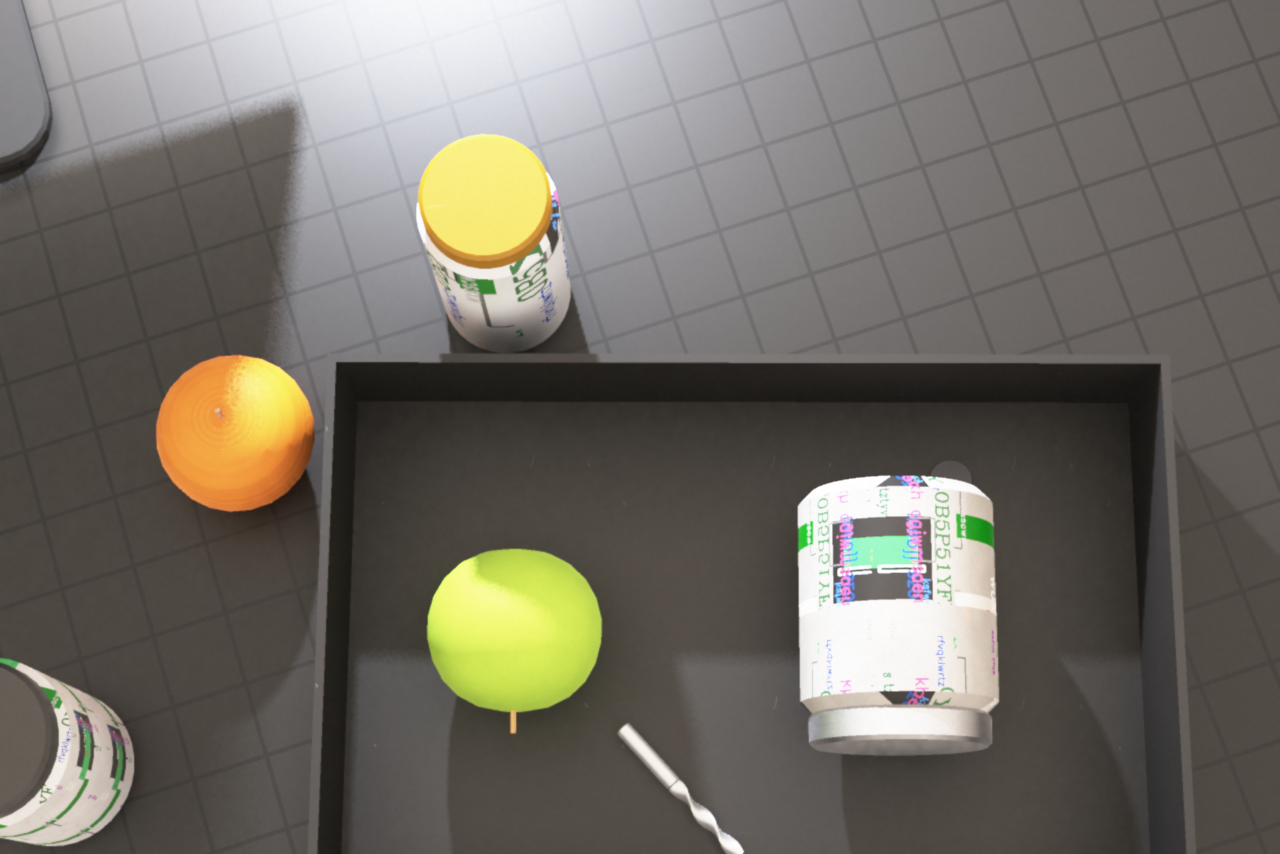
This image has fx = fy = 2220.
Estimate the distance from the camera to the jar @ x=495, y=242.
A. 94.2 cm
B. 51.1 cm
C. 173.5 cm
A
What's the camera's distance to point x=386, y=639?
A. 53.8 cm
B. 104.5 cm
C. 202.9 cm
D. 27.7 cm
B
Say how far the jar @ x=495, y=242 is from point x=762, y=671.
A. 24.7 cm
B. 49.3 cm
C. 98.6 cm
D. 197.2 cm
A
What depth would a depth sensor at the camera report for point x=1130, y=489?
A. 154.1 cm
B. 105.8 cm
B
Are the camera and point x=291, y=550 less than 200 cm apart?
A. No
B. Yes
B
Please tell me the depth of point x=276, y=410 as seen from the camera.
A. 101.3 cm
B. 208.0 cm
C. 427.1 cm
A
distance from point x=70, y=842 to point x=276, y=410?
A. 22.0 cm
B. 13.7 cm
A
